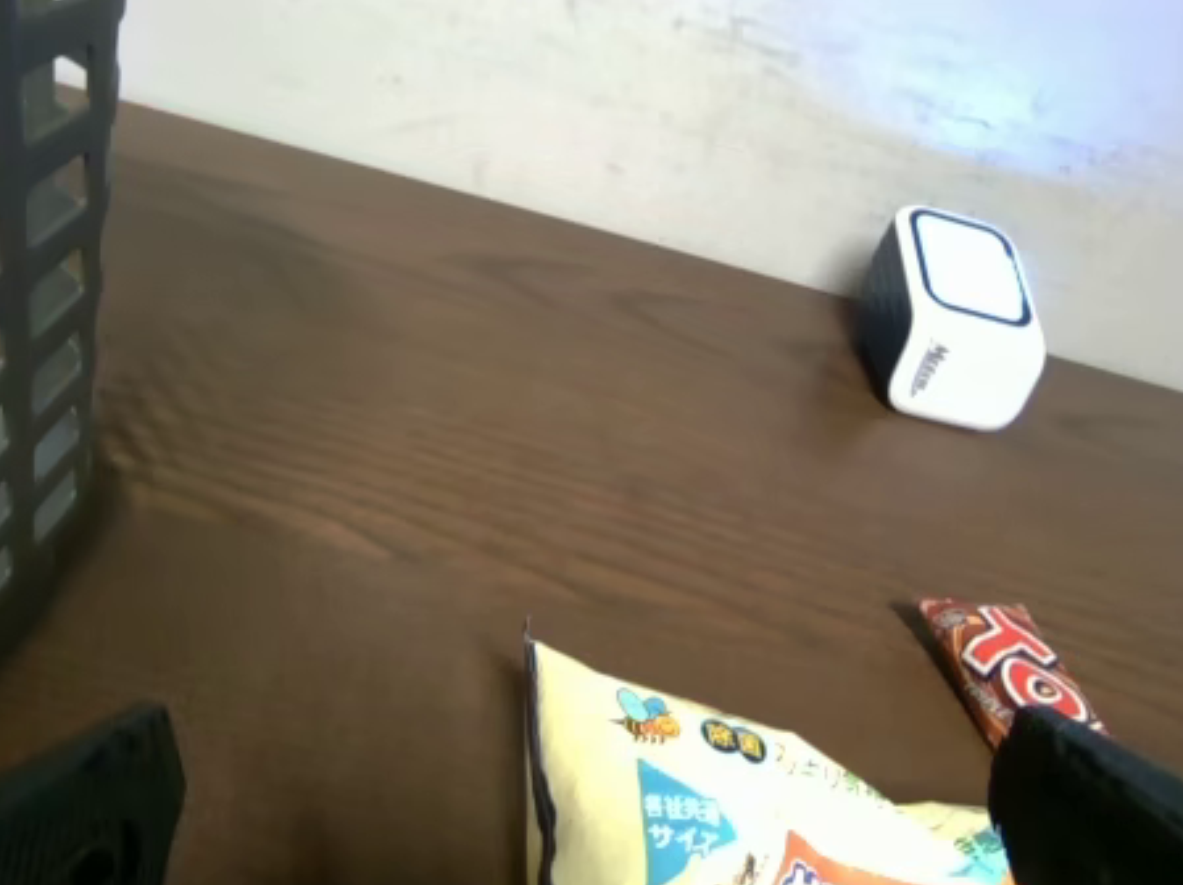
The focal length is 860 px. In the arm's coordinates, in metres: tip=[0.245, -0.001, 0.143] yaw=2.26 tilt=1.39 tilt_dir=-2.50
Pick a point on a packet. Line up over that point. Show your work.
Packet: pixel (1010, 675)
Spot straight below the gripper: below the image
Offset right in the image ≈ 0.204 m
Offset up in the image ≈ 0.152 m
Image right, in the arm's axes = (cos(yaw), sin(yaw)) = (cos(2.26), sin(2.26)) = (-0.636, 0.772)
Image up, in the arm's axes = (-sin(yaw), cos(yaw)) = (-0.772, -0.636)
Move = offset right * image right + offset up * image up = 0.204 * (-0.636, 0.772) + 0.152 * (-0.772, -0.636) = (-0.247, 0.061) m
Target = tip + move = (0.245, -0.001) + (-0.247, 0.061) = (-0.002, 0.060) m
Distance to move = sqrt((-0.247)^2 + 0.061^2) = 0.254 m
Lined up before the move (within 0.02 m)? 0.254 >= 0.02, so no
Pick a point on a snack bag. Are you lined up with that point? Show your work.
Snack bag: pixel (699, 820)
Spot straight below the gripper: below the image
Offset right in the image ≈ 0.056 m
Offset up in the image ≈ 0.052 m
Image right, in the arm's axes = (cos(yaw), sin(yaw)) = (cos(2.26), sin(2.26)) = (-0.636, 0.772)
Image up, in the arm's axes = (-sin(yaw), cos(yaw)) = (-0.772, -0.636)
Move = offset right * image right + offset up * image up = 0.056 * (-0.636, 0.772) + 0.052 * (-0.772, -0.636) = (-0.076, 0.010) m
Target = tip + move = (0.245, -0.001) + (-0.076, 0.010) = (0.169, 0.009) m
Distance to move = sqrt((-0.076)^2 + 0.010^2) = 0.077 m
Lined up (within 0.02 m)? 0.077 >= 0.02, so no
